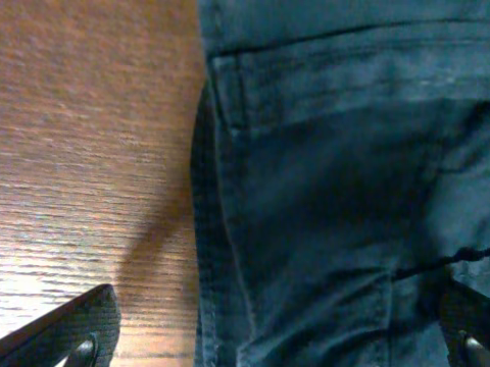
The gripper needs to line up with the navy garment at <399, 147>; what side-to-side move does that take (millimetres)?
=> Right by 38 millimetres.
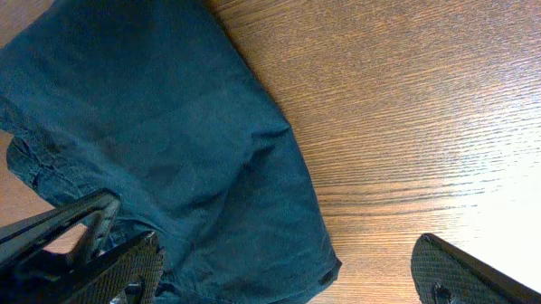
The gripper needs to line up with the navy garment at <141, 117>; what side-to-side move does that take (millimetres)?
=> Left by 121 millimetres.
